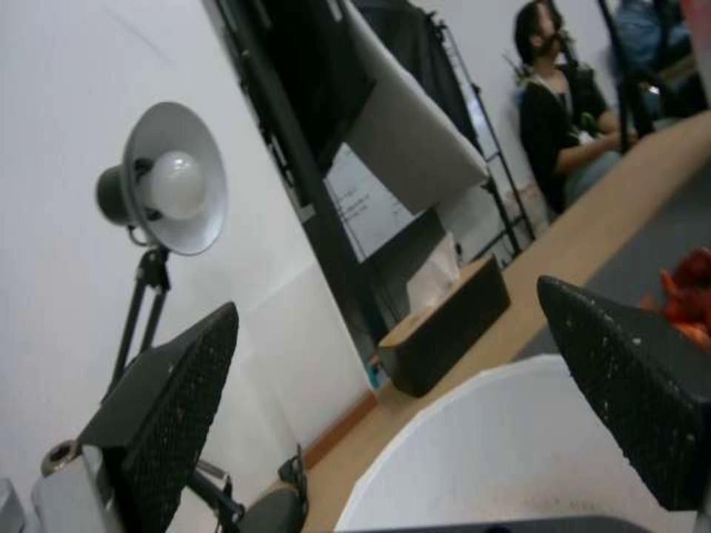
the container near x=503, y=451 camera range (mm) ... 315
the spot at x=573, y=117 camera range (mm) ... 1921
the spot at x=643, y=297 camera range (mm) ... 487
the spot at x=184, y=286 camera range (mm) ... 652
